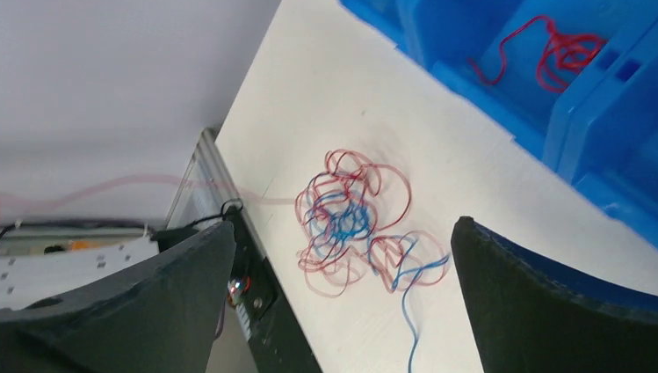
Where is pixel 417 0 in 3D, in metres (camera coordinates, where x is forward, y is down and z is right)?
(0.274, -0.138, 0.066)

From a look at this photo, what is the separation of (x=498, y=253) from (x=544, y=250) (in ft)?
0.79

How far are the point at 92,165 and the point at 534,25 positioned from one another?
2.544ft

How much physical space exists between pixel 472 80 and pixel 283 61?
1.191 feet

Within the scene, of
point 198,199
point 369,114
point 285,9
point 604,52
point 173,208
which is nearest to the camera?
point 604,52

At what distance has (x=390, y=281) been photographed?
0.41m

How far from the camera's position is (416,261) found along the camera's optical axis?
39.1 cm

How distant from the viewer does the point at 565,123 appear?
20.1cm

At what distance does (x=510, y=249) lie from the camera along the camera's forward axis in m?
0.10

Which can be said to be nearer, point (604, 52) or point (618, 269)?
point (604, 52)

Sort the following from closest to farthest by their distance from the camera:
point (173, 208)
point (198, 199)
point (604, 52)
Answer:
point (604, 52), point (198, 199), point (173, 208)

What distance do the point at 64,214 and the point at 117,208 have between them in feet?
0.31

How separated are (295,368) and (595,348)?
1.704 ft

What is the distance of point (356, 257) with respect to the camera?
454 millimetres

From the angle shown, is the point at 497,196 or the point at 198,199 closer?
the point at 497,196

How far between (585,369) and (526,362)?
0.02m

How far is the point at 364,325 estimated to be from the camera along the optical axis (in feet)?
1.44

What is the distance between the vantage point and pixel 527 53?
31.7cm

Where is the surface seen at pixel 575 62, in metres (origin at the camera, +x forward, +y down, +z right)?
(0.285, -0.098, 0.194)

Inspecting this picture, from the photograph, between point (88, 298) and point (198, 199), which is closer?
point (88, 298)

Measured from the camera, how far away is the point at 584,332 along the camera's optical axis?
0.07 m

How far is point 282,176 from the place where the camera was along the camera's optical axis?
579 mm

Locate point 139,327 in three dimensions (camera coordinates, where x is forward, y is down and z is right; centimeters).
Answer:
(8.1, 3.0, -4.0)
